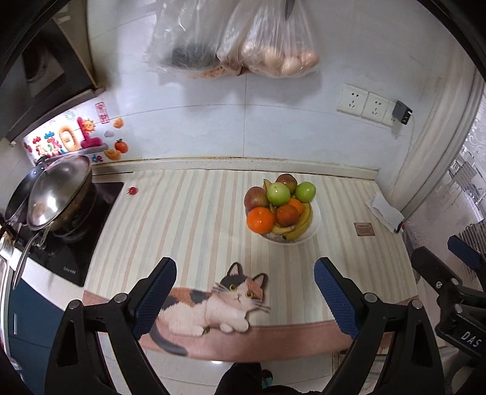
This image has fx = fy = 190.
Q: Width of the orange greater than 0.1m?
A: no
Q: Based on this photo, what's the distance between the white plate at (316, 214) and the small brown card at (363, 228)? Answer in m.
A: Straight line: 0.176m.
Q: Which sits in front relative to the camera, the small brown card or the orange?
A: Going with the orange.
